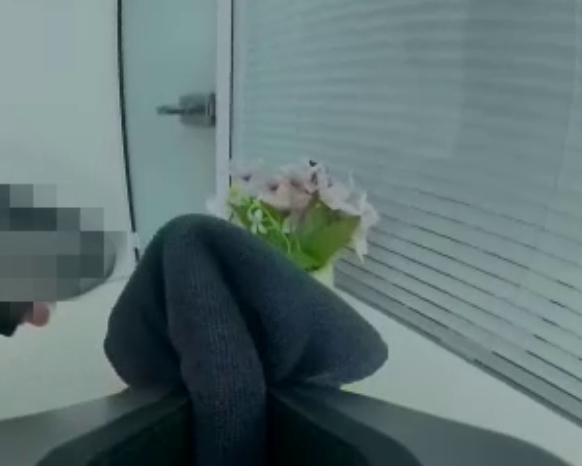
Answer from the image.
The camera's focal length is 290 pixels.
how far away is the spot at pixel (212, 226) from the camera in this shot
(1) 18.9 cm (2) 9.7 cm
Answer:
(2)
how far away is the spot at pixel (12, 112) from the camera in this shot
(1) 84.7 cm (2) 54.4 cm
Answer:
(1)
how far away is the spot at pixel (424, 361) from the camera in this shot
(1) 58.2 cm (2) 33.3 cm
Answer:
(2)
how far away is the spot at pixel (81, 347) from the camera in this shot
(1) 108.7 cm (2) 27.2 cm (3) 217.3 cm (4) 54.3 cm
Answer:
(2)
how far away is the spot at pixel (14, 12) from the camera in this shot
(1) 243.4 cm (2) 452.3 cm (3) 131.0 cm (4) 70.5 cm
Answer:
(4)
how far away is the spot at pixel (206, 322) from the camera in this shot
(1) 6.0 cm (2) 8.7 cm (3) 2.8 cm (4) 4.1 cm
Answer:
(2)
